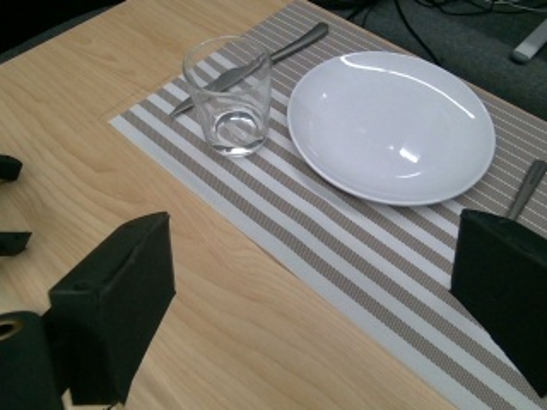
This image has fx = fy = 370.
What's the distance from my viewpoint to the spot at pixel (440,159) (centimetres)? 35.1
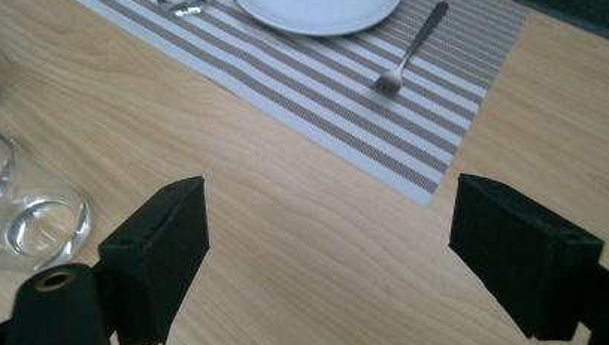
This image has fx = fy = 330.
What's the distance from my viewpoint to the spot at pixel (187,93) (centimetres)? 30.6
